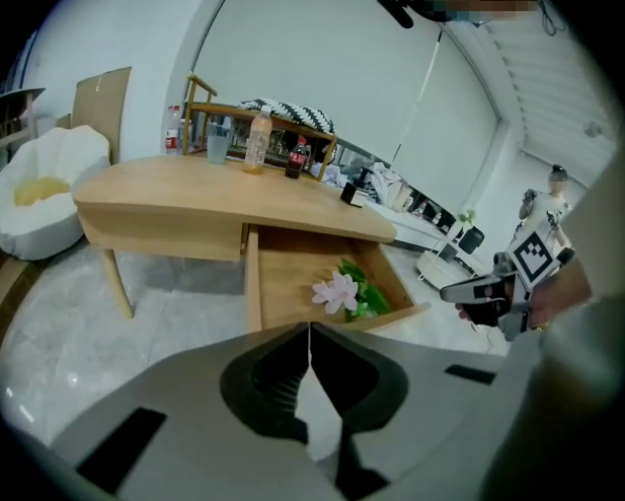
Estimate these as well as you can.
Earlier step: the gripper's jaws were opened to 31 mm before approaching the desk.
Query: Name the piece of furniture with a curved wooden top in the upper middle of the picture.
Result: A wooden desk
Query: Find the distance between point column 278, row 306 and the camera. (Unit: cm)
Result: Approx. 25.4 centimetres.
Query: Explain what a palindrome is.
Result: A palindrome is a word or phrase that reads the same forwards and backwards.
Query: Is the gap between the camera and point column 427, row 218 smaller than 100 centimetres? Yes or no?
Result: No.
Query: Say whether point column 339, row 237 sits closer to the lens than point column 396, row 257 does. Yes or no?
Result: Yes.
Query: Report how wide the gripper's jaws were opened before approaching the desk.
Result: The gripper's jaws were opened to 31 mm.
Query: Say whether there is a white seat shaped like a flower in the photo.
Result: Yes, there is a white flower-shaped seat in the photo.
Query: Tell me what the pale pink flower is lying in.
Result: The pale pink flower is lying in the open drawer of the desk.
Query: I want to know how far the open drawer at column 289, row 284 is from the camera. (Unit: cm)
Result: Approx. 29.6 centimetres.
